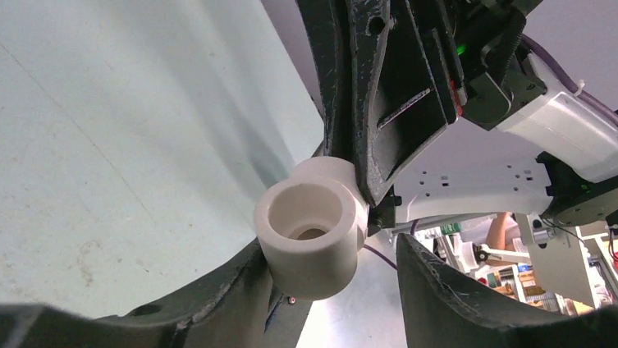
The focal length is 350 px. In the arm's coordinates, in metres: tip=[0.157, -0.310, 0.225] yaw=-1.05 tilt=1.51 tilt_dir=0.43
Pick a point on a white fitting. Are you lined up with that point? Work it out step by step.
White fitting: pixel (312, 209)
Where the gripper would land if it went straight down: (64, 311)
Error right in the image ≈ -0.029 m, after correcting for the viewing angle (in raw pixels, the point is right of the landing spot)
Error up in the image ≈ -0.003 m
Image right, in the arm's axes = (cos(yaw), sin(yaw)) = (cos(-1.05), sin(-1.05)) = (0.498, -0.867)
Image up, in the arm's axes = (-sin(yaw), cos(yaw)) = (0.867, 0.498)
Move = error right * image right + error up * image up = -0.029 * (0.498, -0.867) + (-0.003) * (0.867, 0.498) = (-0.017, 0.024) m
New position = tip + move = (0.157, -0.310) + (-0.017, 0.024) = (0.140, -0.286) m
Distance to move = sqrt((-0.017)^2 + 0.024^2) = 0.029 m
Lined up (within 0.02 m)? 0.029 >= 0.02, so no
